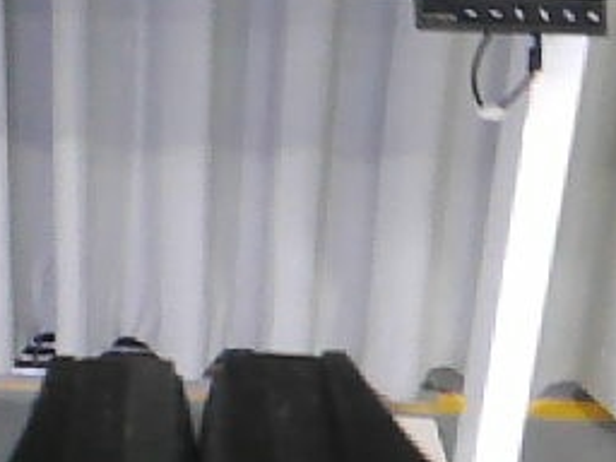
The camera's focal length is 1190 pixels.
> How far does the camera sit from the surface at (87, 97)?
Somewhere near 1.6 m.
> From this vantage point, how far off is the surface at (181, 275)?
1.7 m.
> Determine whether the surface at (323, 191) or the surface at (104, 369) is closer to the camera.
The surface at (104, 369) sits closer.
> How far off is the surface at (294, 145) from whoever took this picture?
That's 1.6 m.
